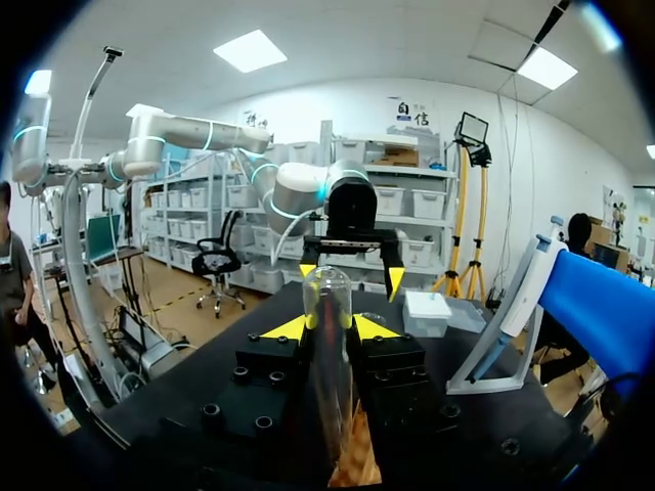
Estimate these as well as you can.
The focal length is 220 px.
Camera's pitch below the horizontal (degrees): 12
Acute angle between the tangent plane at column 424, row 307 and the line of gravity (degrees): 87
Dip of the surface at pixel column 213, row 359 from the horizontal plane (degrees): 0
